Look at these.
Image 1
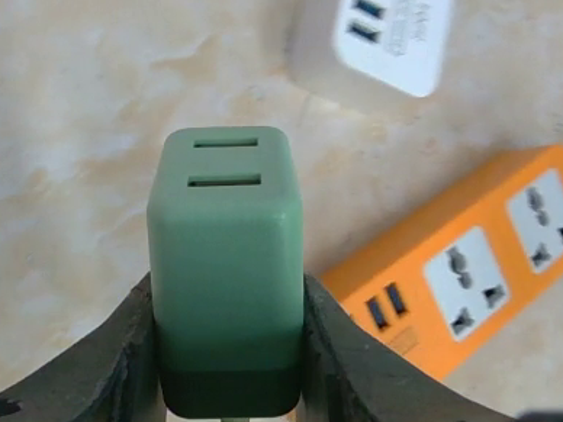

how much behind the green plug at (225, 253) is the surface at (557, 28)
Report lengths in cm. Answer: 22.2 centimetres
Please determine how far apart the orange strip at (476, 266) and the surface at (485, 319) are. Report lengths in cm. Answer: 2.1 centimetres
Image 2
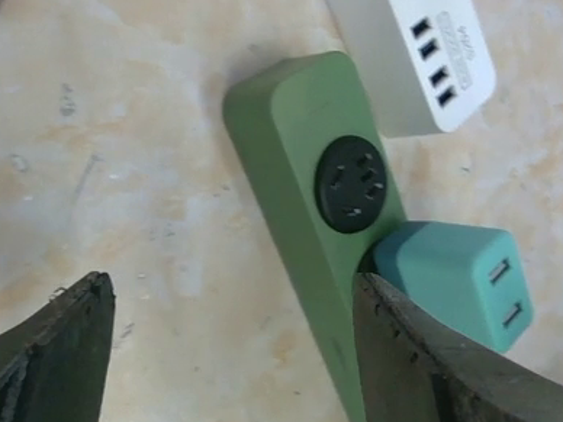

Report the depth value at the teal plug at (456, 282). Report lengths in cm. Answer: 21.6 centimetres
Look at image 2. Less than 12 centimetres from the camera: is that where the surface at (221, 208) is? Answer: nope
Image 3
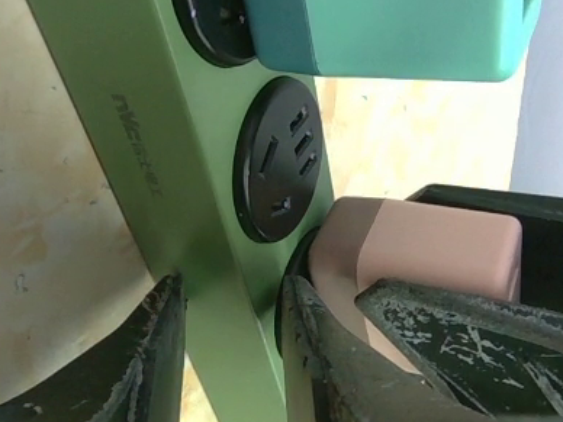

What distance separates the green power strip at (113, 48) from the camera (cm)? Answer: 10.5 centimetres
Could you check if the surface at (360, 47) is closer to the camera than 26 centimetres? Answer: yep
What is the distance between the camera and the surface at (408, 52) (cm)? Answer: 10.1 centimetres
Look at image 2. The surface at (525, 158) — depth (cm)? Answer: 36.3 centimetres
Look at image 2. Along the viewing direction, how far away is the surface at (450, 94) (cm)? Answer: 27.2 centimetres
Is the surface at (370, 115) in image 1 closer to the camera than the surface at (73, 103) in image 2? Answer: nope
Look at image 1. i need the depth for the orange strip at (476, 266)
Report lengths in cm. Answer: 24.6 centimetres
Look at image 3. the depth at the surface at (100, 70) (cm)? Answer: 11.1 centimetres
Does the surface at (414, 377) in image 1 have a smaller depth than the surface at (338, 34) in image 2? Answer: yep
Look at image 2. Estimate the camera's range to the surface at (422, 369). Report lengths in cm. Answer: 9.8 centimetres
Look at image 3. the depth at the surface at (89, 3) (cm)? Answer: 10.1 centimetres
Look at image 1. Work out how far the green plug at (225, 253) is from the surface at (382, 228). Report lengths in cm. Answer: 17.1 centimetres
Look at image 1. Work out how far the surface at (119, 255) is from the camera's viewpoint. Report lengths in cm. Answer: 20.9 centimetres
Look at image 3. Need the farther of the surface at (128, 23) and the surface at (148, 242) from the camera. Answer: the surface at (148, 242)
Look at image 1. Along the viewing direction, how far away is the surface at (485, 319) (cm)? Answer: 24.7 centimetres
